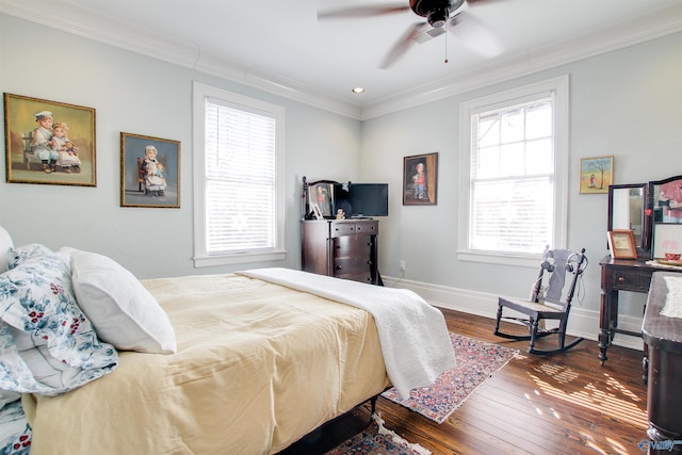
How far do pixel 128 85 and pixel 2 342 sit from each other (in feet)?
9.18

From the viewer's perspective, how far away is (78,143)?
266cm

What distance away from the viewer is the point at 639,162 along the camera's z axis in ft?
9.20

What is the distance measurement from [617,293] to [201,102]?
4.22 m

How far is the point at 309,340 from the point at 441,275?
3162mm

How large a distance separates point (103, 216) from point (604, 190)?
14.6ft

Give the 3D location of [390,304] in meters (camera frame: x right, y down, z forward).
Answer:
(0.26, 0.40, 1.72)

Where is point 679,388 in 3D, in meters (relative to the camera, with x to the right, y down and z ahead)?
(0.74, 0.35, 0.71)

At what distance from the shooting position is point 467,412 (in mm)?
1892

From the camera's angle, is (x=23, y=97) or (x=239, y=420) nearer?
(x=239, y=420)

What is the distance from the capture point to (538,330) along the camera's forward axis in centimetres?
309

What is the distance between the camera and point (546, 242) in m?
3.34

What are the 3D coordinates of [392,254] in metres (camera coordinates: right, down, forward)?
(0.75, 0.39, 4.72)

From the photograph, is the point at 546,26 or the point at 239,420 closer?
the point at 239,420

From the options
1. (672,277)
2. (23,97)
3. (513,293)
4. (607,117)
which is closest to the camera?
(672,277)

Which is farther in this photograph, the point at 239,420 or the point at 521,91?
the point at 521,91

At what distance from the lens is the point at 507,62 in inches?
136

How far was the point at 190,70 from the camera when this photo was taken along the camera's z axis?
3.28 m

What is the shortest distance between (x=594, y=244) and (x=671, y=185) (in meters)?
0.72

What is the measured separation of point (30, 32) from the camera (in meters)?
2.46

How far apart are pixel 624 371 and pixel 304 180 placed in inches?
140

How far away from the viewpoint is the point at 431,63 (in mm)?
3504

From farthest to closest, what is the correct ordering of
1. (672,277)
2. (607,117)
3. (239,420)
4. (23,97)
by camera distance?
(607,117), (23,97), (672,277), (239,420)
